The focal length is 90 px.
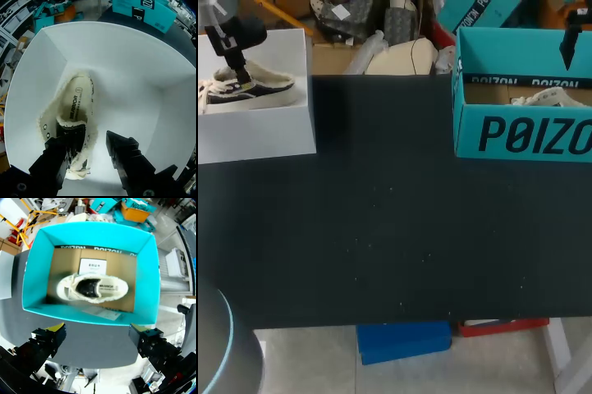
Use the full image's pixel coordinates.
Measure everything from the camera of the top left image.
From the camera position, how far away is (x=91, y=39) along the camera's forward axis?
121 mm

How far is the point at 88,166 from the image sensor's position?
0.18 m

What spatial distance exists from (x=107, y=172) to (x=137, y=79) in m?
0.27

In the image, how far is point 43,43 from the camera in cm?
11.2

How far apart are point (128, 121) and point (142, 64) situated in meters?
0.13

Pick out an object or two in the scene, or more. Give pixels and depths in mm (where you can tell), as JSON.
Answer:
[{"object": "cream shoe", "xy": [74, 104]}, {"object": "white shoebox", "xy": [133, 81], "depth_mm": 209}]

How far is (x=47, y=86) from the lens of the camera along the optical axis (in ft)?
0.58

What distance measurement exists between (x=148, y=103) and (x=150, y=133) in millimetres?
82

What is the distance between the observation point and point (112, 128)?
0.20m

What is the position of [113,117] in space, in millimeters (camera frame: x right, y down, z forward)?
(38, 47, 199)

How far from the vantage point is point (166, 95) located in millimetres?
176

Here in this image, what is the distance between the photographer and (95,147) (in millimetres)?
190

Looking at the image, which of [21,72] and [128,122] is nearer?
[21,72]

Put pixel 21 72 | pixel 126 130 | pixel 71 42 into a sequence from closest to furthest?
pixel 21 72 < pixel 71 42 < pixel 126 130

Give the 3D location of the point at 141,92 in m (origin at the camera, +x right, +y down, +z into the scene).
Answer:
(0.112, -0.014, 0.203)

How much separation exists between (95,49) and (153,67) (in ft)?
0.39

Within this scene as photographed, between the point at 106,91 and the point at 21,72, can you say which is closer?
the point at 21,72

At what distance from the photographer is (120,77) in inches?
8.34
